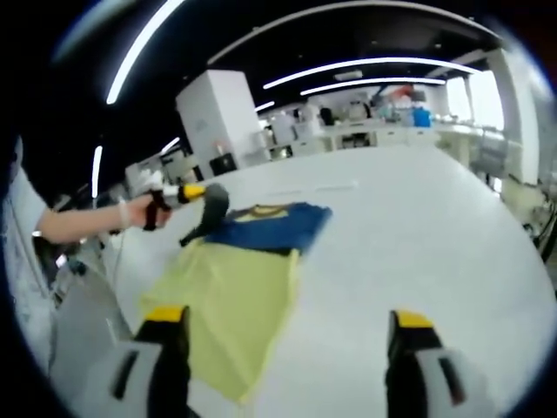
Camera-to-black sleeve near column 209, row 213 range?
408 mm

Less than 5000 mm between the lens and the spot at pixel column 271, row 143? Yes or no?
yes

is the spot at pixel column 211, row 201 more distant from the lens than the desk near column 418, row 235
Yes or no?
yes

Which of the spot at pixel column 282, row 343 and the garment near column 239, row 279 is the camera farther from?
the garment near column 239, row 279

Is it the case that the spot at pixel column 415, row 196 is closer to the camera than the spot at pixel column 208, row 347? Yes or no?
no

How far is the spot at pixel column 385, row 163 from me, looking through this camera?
613 mm

